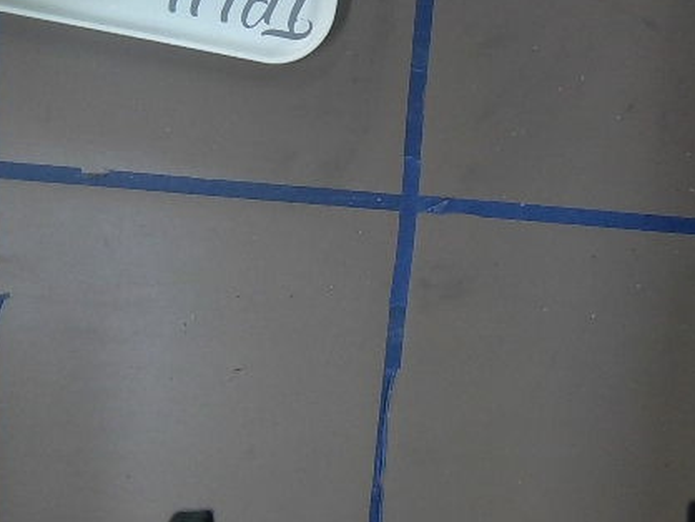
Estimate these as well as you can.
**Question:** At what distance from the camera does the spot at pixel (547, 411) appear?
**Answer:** Somewhere near 46.9 cm.

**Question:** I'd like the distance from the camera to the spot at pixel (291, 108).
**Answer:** Close to 44.2 cm.

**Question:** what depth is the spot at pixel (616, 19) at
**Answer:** 42.8 cm or so.

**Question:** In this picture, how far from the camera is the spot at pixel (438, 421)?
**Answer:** The camera is 47.2 cm from the spot at pixel (438, 421).

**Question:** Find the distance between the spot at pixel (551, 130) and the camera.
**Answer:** 44.0 cm.

